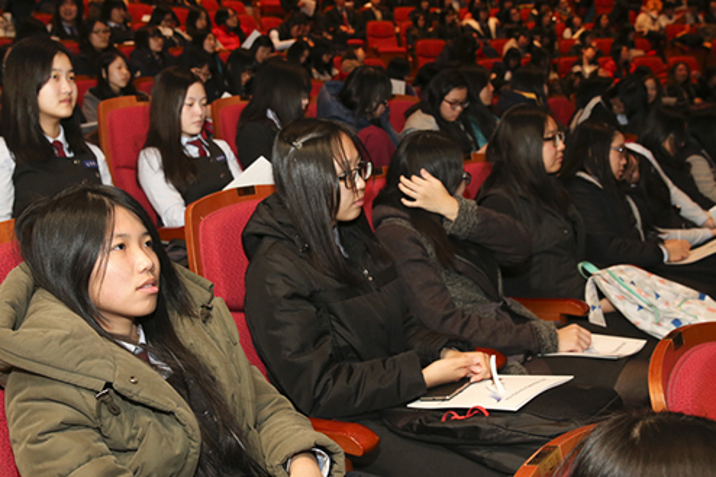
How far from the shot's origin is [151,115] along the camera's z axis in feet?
9.29

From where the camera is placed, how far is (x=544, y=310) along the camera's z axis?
2.29 metres

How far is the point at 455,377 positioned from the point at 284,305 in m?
0.44

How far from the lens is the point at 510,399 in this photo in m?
1.56

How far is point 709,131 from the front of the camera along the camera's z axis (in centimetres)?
426

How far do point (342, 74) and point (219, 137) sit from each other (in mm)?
2196

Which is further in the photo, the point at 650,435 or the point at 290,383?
the point at 290,383

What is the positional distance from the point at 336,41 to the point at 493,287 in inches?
217

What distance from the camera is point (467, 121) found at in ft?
13.7

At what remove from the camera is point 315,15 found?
859cm

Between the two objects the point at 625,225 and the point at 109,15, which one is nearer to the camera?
the point at 625,225

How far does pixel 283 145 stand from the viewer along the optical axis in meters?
1.70

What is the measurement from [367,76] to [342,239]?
6.52ft

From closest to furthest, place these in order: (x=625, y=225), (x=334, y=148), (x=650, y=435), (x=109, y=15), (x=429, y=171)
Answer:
(x=650, y=435) → (x=334, y=148) → (x=429, y=171) → (x=625, y=225) → (x=109, y=15)

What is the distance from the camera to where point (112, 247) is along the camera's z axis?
1.22 metres

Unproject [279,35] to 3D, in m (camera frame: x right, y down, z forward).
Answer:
(-0.79, -2.03, 7.18)

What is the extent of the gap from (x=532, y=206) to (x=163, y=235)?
1.29 m

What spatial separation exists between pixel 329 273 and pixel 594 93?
430 centimetres

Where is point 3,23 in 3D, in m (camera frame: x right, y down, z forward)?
(-2.80, -1.69, 5.59)

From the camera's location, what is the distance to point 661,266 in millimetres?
2904

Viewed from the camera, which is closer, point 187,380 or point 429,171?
point 187,380

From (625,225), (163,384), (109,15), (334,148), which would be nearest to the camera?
(163,384)

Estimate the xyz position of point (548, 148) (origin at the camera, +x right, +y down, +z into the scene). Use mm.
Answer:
(652, -308, 2487)
